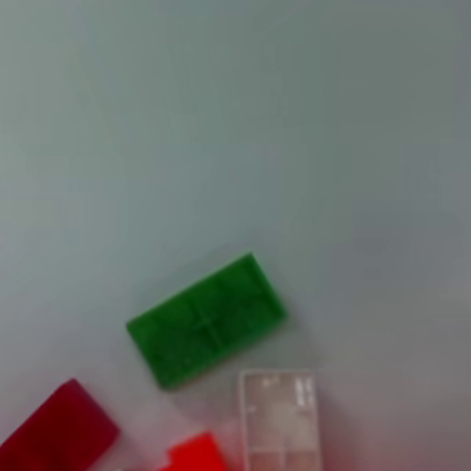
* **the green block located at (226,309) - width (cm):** 1.7
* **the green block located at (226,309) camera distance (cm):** 20.8
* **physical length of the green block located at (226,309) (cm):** 3.2
